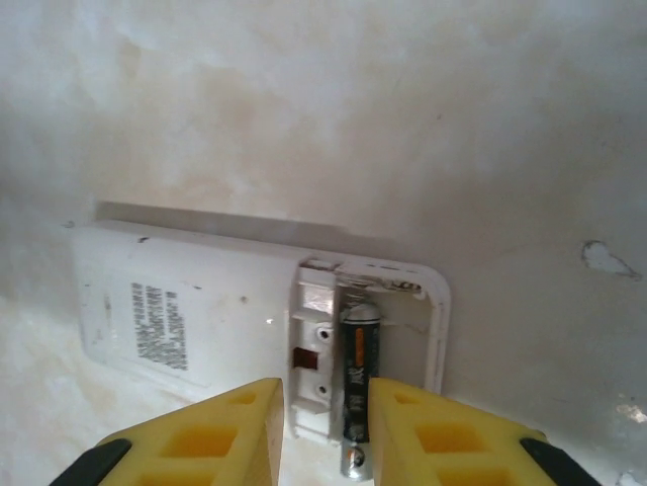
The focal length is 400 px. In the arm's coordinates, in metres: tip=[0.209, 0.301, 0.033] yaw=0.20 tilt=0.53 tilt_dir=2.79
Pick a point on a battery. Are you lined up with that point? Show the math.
Battery: pixel (360, 318)
Going straight down, the gripper lands at: (344, 377)
Offset right in the picture ≈ 0.003 m
Offset up in the picture ≈ 0.017 m
Picture right, in the arm's axes = (cos(yaw), sin(yaw)) = (cos(0.20), sin(0.20)) = (0.980, 0.199)
Picture up, in the arm's axes = (-sin(yaw), cos(yaw)) = (-0.199, 0.980)
Move = offset right × picture right + offset up × picture up = 0.003 × (0.980, 0.199) + 0.017 × (-0.199, 0.980) = (0.000, 0.017) m
New position = tip + move = (0.209, 0.301) + (0.000, 0.017) = (0.209, 0.318) m
Length of the move = √(0.000² + 0.017²) = 0.017 m
Lined up (within 0.02 m)? 0.017 < 0.02, so yes
